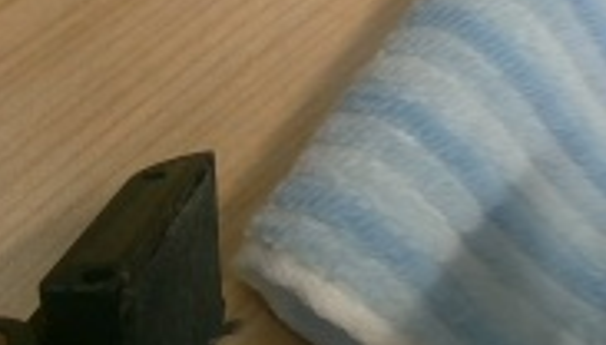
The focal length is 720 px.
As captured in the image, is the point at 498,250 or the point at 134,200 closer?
the point at 134,200

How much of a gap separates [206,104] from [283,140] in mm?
15

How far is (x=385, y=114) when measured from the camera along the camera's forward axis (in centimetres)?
12.6

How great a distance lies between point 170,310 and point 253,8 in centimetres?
7.3

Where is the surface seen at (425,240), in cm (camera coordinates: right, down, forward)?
(2.1, 1.2, 12.1)

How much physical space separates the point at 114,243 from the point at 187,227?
0.034 feet

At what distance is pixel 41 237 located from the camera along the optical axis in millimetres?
121

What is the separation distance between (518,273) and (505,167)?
19 mm

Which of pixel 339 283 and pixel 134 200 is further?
pixel 339 283

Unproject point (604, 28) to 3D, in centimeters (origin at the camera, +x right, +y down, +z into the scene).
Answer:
(5.9, -2.8, 13.7)

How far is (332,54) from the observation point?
0.440ft

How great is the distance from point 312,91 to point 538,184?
0.045 metres

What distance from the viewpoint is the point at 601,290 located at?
4.94 inches

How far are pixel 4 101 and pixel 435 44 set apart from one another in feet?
0.248

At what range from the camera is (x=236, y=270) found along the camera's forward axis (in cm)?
12.1

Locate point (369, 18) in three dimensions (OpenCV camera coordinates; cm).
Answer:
(1.3, -2.9, 13.7)

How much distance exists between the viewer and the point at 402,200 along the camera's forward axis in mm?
122

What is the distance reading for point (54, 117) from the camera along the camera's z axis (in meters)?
0.126

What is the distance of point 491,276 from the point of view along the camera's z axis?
12.3 centimetres

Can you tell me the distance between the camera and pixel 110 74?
12.9 centimetres
